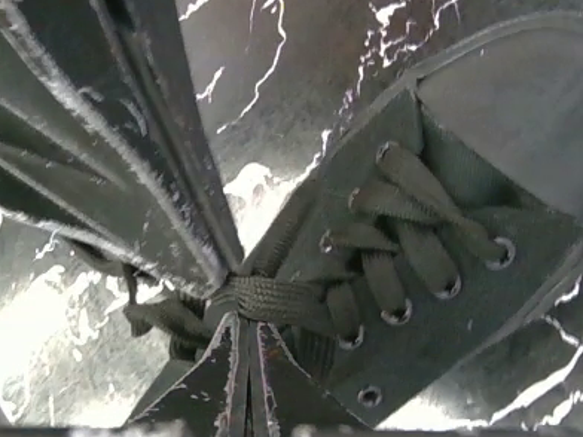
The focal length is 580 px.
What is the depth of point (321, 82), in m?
0.24
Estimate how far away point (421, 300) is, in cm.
17.1
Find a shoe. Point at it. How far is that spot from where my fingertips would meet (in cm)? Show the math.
Where the fingertips would meet: pixel (248, 329), depth ≈ 14.9 cm
Shoe: pixel (495, 168), depth ≈ 16.6 cm
Forward = object depth - fingertip depth = 16.6 - 14.9 = 1.7 cm
Right of the fingertips ≈ 7.0 cm
Down from the fingertips ≈ -4.3 cm
Straight-line distance = √(forward² + right² + down²) = √(1.7² + 7.0² + (-4.3)²) = 8.4 cm
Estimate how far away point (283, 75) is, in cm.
24.8
